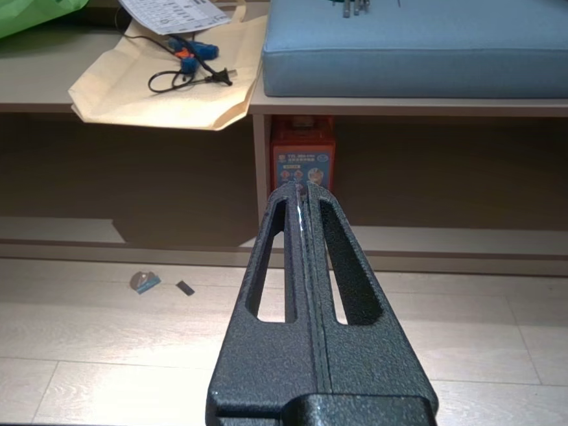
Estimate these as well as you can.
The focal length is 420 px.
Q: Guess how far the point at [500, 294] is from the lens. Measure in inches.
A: 36.2 inches
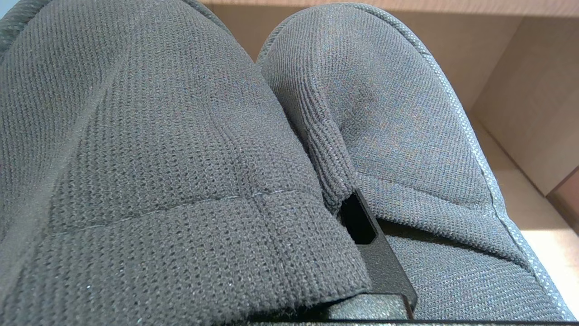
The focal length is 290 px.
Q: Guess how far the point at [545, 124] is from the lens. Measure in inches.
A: 40.1 inches
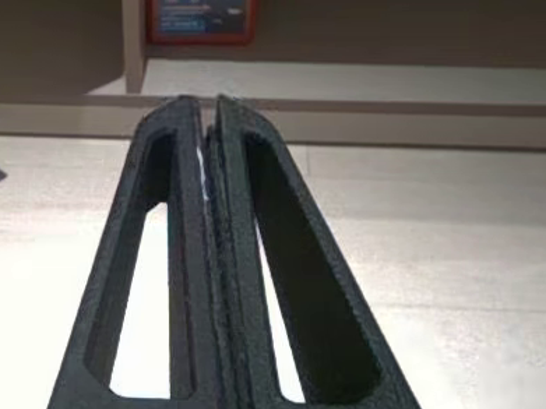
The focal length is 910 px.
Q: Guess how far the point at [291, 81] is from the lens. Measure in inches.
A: 44.6 inches
